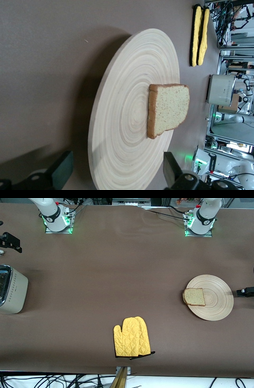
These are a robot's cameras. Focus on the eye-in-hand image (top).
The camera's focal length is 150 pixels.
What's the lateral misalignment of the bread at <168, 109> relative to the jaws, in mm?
Right: 101 mm.
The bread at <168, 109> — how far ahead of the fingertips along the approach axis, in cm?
18.5 cm.
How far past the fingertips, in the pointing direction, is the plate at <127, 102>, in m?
0.097 m.
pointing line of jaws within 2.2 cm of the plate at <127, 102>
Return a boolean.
False
